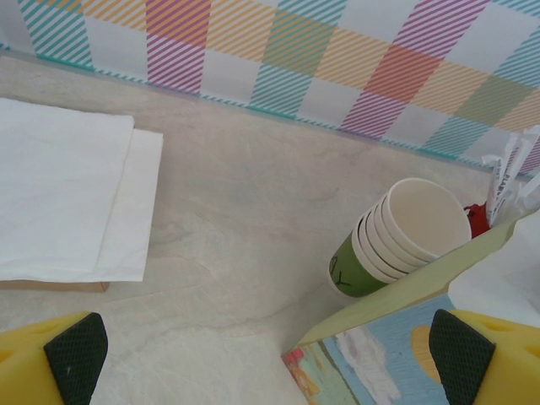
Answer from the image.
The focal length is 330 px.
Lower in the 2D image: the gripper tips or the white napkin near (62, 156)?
The gripper tips.
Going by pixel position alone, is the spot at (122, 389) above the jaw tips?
No.
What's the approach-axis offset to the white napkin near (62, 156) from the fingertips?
Around 0.284 m.
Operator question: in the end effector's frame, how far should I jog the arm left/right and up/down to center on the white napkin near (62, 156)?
Left 0.225 m; down 0.041 m.
